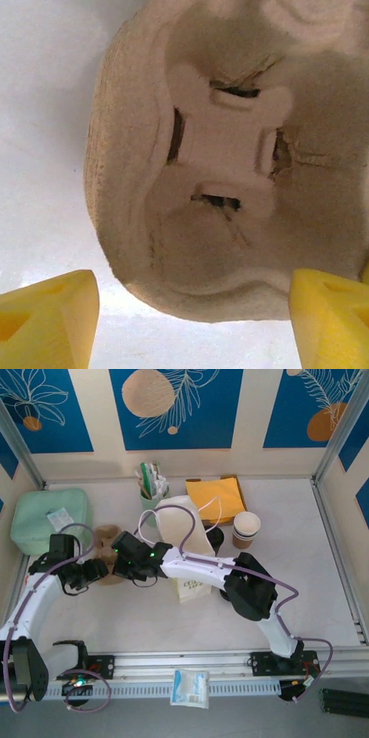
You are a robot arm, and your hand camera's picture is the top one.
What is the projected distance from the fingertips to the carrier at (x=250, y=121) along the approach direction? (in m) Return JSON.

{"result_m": 0.072}

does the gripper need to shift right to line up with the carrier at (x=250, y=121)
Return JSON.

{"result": true}

